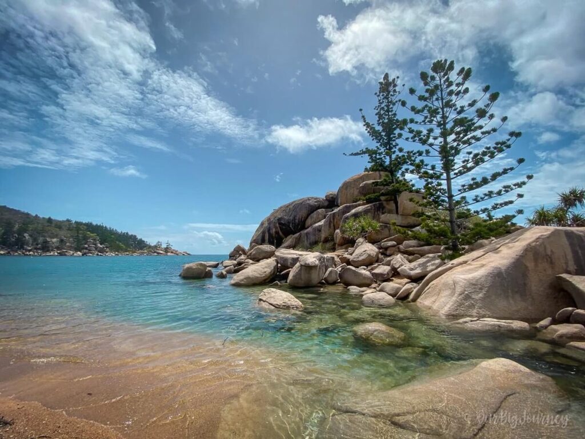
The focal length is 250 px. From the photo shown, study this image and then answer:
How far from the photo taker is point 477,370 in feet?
15.2

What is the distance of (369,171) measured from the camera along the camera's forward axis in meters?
33.6

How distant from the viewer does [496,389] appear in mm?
4000

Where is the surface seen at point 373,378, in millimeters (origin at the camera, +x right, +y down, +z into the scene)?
(1553, 3024, 4859)

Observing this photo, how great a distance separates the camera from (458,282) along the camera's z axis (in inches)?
384

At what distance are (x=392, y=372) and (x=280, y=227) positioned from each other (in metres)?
32.6

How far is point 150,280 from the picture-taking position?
2366 centimetres

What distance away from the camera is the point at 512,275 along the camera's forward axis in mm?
9148

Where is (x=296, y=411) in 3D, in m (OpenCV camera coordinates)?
(0.05, 2.81, 3.74)

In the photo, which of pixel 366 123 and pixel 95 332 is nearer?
pixel 95 332

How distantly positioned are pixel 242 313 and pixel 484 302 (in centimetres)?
884

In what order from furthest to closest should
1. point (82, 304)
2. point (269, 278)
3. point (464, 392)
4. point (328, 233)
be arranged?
point (328, 233)
point (269, 278)
point (82, 304)
point (464, 392)

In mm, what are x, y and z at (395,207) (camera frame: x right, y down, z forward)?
(11323, -1356, 28125)

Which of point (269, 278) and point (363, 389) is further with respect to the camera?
point (269, 278)

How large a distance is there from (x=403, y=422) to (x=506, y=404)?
160 centimetres

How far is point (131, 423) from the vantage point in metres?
3.35

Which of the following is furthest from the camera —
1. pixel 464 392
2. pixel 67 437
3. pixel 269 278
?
pixel 269 278

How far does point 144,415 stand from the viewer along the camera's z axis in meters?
3.54

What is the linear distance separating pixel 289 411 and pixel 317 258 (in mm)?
13585

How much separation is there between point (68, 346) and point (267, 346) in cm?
507

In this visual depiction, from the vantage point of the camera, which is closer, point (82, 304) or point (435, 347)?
point (435, 347)

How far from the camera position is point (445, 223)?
1928 cm

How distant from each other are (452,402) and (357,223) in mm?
22596
